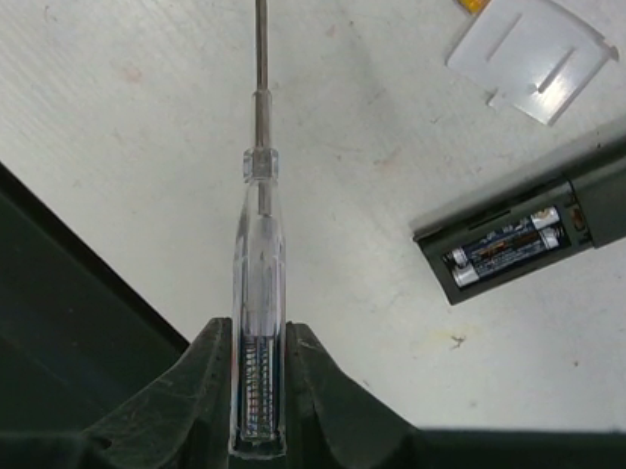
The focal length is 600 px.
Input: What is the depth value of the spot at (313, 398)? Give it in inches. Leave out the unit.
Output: 3.6
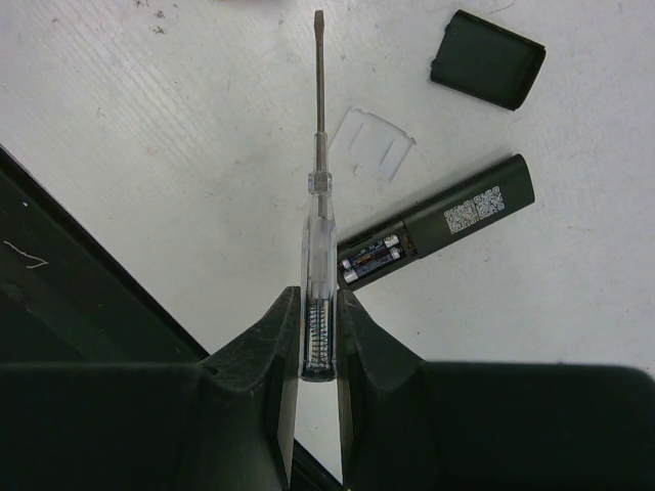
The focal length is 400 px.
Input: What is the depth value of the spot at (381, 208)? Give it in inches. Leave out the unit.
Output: 11.0
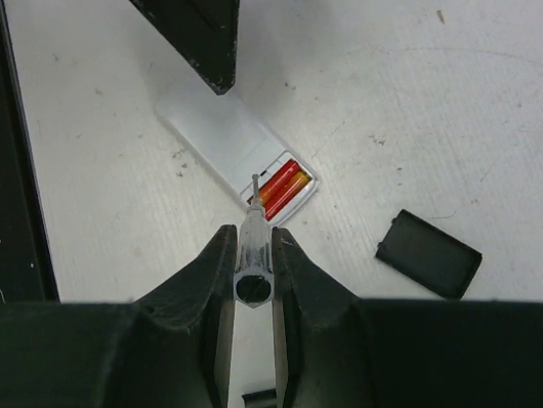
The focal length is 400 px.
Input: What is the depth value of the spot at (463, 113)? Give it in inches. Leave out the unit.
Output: 11.8
